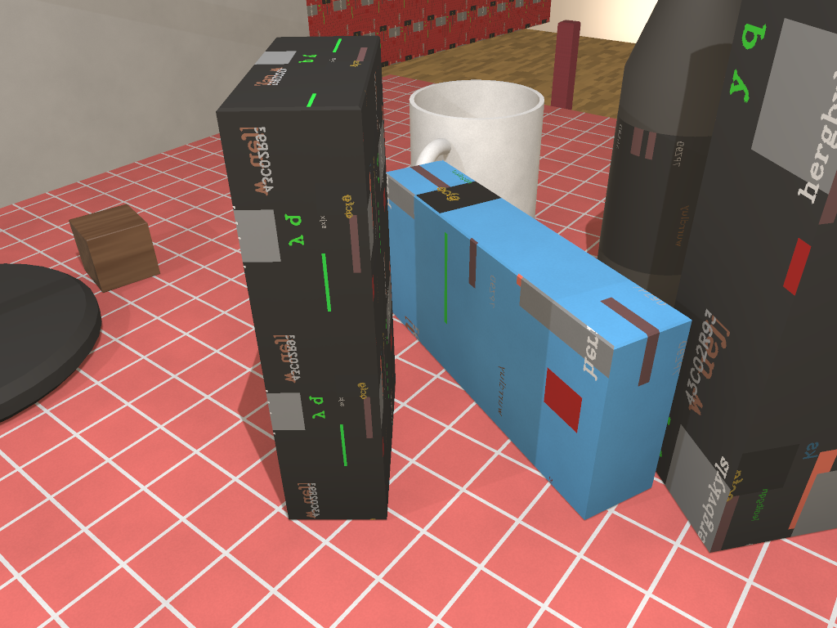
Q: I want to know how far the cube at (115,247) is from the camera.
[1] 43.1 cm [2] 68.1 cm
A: 1
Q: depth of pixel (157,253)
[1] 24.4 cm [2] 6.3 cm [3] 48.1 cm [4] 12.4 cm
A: 3
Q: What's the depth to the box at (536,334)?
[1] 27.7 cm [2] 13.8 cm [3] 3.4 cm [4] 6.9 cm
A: 1
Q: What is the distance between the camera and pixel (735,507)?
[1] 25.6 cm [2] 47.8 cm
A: 1
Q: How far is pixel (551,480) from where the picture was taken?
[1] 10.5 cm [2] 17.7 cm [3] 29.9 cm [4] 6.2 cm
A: 3
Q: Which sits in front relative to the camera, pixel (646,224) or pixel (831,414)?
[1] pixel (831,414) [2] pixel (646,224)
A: 1
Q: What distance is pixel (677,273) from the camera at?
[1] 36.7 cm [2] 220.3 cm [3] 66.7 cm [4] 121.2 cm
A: 1
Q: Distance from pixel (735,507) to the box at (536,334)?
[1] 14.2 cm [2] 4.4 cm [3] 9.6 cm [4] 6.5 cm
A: 3
